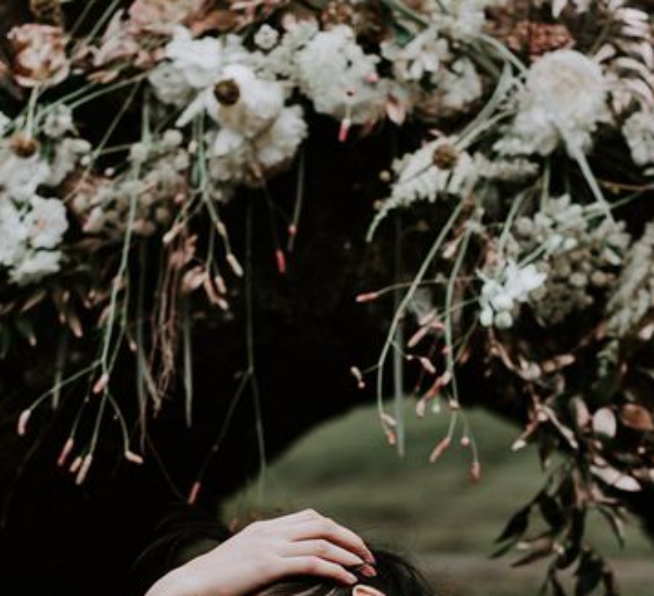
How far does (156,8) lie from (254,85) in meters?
0.28

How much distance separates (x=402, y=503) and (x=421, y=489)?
30 centimetres

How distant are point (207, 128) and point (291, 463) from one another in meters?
5.87

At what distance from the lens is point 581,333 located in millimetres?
2409

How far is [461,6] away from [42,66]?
67 cm

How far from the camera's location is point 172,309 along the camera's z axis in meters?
2.35

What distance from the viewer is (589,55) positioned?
248 cm

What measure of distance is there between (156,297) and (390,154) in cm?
46

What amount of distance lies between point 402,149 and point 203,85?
1.26 feet

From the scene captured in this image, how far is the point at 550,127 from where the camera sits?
7.65 feet

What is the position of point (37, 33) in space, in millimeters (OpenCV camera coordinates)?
(-458, -417, 2404)

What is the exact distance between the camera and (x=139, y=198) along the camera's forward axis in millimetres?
2364

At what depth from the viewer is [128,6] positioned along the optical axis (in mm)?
2596

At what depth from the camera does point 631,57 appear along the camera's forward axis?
96.4 inches

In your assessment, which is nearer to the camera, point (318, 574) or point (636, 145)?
point (318, 574)

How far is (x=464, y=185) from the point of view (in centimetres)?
235

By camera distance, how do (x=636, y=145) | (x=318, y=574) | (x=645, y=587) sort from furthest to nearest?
1. (x=645, y=587)
2. (x=636, y=145)
3. (x=318, y=574)

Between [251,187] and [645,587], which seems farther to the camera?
[645,587]

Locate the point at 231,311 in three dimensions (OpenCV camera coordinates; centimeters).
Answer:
(-16, 2, 251)

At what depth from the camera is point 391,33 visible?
2417 mm

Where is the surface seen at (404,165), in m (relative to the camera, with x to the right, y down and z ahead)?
(0.12, -0.20, 2.36)

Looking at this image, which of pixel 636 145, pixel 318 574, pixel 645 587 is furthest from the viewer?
pixel 645 587
